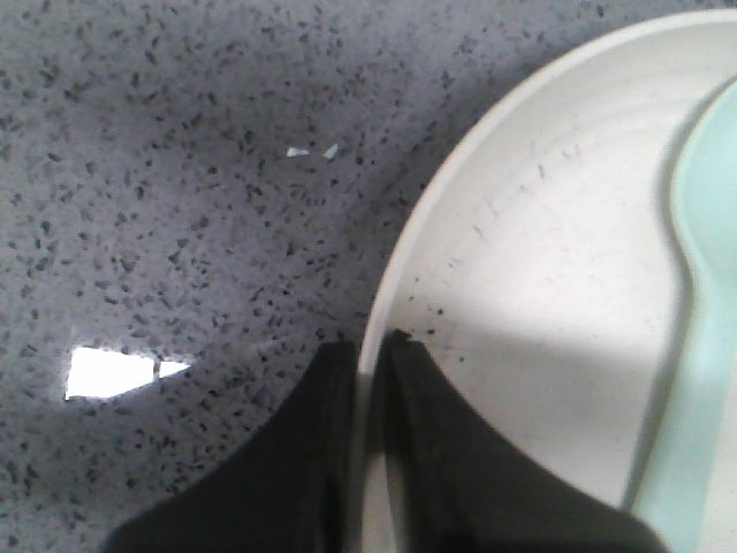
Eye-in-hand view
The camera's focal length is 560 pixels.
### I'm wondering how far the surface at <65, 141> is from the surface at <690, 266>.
15.4 centimeters

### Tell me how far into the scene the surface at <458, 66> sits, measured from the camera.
14.0 centimeters

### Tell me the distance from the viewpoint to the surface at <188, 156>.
13.0 centimeters

